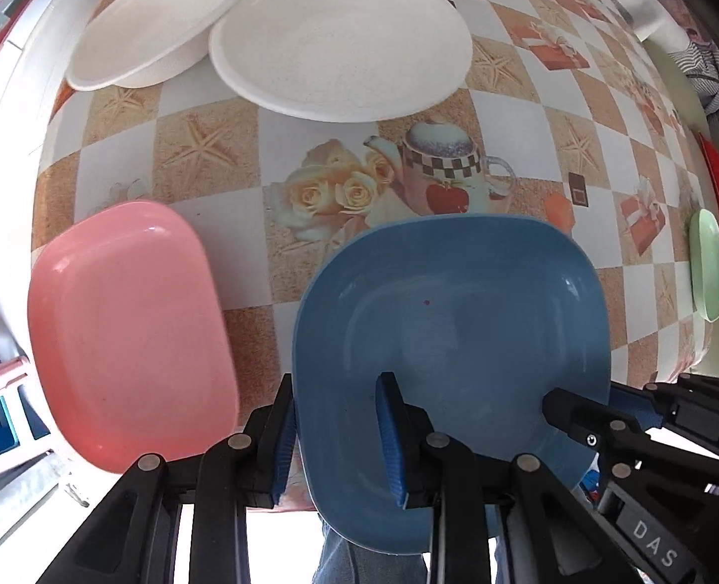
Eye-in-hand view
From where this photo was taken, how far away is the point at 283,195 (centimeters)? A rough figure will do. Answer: 17 cm
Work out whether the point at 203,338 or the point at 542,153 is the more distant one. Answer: the point at 542,153
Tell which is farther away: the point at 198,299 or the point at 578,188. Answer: the point at 578,188
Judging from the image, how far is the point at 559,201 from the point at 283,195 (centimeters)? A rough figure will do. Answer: 20 cm
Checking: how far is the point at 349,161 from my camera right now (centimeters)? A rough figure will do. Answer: 17 cm
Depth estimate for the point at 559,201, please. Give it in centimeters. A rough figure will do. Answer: 19 cm
